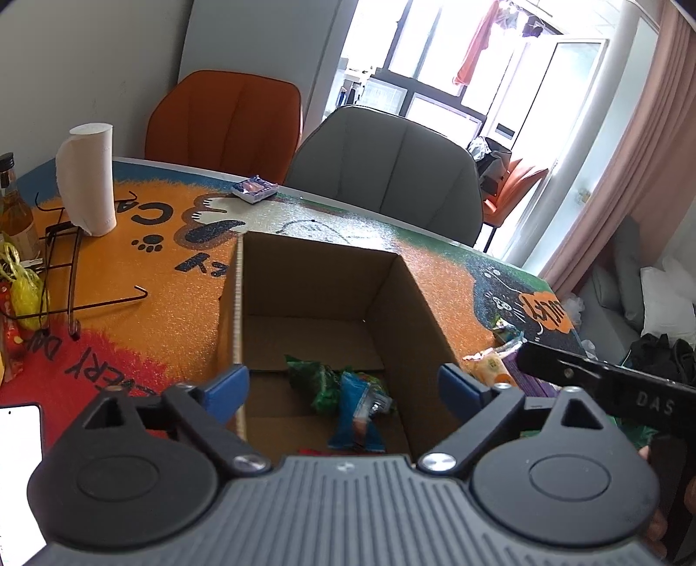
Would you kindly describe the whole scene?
A gripper with dark parts and blue pads is held over an open cardboard box with a few packets inside, on a colorful table painted with cartoon animals and lettering. Orange and grey chairs stand around the table, along with a paper roll, a black wire rack and some more packets on top of it. In the background there is a bright window with laundry hanging near it, a pink curtain and a grey sofa with cushions.
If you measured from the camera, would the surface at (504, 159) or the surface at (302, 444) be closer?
surface at (302, 444)
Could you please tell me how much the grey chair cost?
I'm afraid the photo can't tell me what the chair cost.
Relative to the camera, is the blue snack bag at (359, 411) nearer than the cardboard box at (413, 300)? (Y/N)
Y
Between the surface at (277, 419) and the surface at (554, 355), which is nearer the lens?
surface at (554, 355)
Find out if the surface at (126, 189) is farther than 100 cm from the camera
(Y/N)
N
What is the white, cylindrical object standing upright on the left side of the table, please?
It looks like a roll of paper towels.
